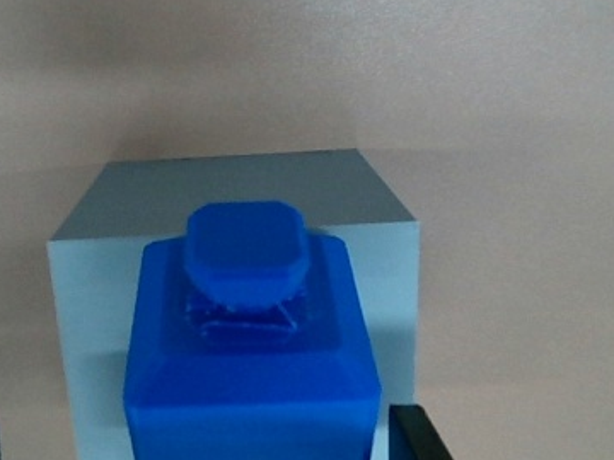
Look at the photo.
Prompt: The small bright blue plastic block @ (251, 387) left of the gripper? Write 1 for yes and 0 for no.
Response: 0

